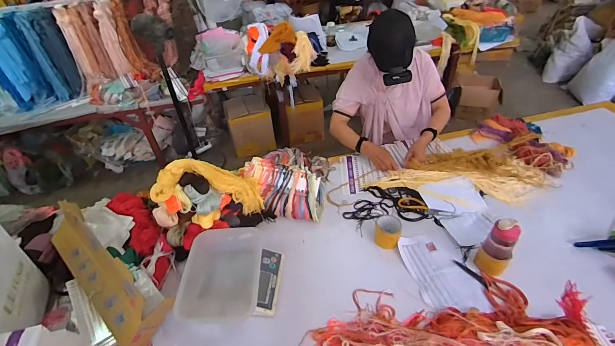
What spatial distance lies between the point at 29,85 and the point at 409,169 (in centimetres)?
256.3

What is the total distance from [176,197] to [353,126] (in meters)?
0.94

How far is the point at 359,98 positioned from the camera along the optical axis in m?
1.38

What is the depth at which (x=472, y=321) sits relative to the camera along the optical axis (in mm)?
830

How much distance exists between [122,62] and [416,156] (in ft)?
6.87

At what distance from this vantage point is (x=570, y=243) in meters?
1.05

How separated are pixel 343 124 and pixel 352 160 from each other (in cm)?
16.5

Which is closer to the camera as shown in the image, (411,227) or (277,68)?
(411,227)

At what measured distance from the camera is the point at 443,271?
0.97 m

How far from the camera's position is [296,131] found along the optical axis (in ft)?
8.47

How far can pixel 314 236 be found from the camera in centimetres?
109.5

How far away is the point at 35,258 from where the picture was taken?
96.4cm

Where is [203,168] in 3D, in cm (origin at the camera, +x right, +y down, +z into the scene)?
(-32.0, -1.2, 96.4)

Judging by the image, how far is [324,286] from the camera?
95.9 cm

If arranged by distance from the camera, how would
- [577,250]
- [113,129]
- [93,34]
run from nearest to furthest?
1. [577,250]
2. [93,34]
3. [113,129]

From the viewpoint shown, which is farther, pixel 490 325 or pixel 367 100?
pixel 367 100

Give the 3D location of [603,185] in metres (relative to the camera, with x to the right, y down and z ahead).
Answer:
(1.162, 0.048, 1.232)

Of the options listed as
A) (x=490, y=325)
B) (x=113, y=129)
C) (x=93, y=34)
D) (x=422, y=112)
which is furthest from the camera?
(x=113, y=129)

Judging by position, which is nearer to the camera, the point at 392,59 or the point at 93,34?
the point at 392,59

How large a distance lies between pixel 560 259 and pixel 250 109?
6.929ft

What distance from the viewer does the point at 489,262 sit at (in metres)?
0.96

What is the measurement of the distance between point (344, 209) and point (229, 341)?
58.8 cm

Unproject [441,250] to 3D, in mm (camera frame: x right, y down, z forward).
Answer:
(442, 255, 1033)
